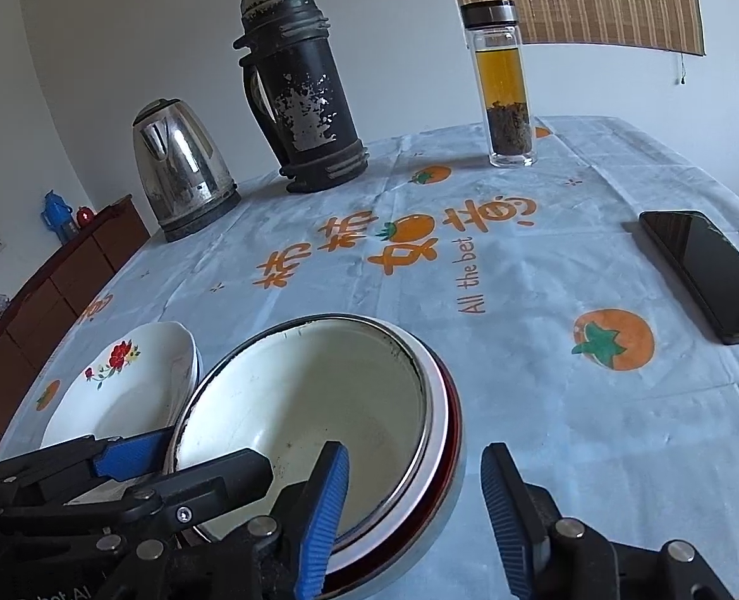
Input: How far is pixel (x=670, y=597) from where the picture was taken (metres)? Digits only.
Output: 0.038
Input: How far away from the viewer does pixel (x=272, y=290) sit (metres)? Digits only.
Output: 0.353
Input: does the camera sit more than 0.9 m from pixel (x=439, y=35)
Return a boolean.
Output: True
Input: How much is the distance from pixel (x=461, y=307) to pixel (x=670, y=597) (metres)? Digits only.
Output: 0.226
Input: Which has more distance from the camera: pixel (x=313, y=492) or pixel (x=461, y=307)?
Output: pixel (x=461, y=307)
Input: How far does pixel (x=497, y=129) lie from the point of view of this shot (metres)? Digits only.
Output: 0.435
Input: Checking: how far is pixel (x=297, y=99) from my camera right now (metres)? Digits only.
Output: 0.476
